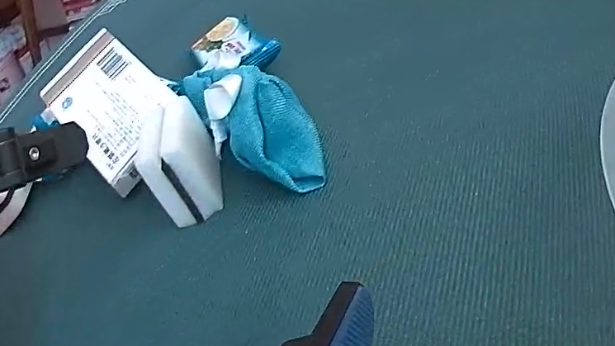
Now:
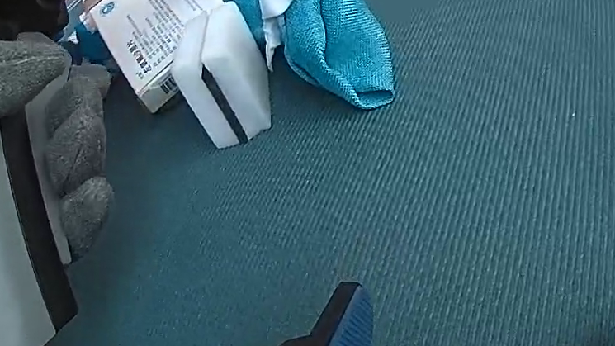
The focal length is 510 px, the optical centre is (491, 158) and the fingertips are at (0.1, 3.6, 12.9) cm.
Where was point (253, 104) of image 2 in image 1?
[205, 189]
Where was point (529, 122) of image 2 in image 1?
[443, 199]
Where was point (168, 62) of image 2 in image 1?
[133, 152]
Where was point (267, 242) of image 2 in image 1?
[222, 307]
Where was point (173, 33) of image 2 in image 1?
[134, 125]
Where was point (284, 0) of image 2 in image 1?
[225, 104]
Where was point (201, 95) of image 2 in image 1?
[161, 182]
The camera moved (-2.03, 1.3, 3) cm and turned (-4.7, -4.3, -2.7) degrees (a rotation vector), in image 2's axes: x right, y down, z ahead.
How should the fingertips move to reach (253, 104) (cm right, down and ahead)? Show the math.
Match in image 1: (205, 189)
Lens distortion: too large to triangulate
Depth by eye ≈ 19.6 cm
Right of the camera ≈ -10.0 cm
Down from the camera ≈ -2.3 cm
Offset = (right, down, depth) - fingertips = (-10.0, -2.3, 19.6) - (0.1, 3.6, 12.9) = (-10.1, -5.9, 6.7) cm
Between the fingers? no
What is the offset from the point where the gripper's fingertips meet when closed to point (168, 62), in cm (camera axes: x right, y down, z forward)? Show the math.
Match in image 1: (133, 152)
Lens distortion: too large to triangulate
Depth by eye ≈ 20.6 cm
Right of the camera ≈ -15.5 cm
Down from the camera ≈ -4.6 cm
Offset = (right, down, depth) - fingertips = (-15.5, -4.6, 20.6) - (0.1, 3.6, 12.9) = (-15.6, -8.2, 7.7) cm
Between the fingers? no
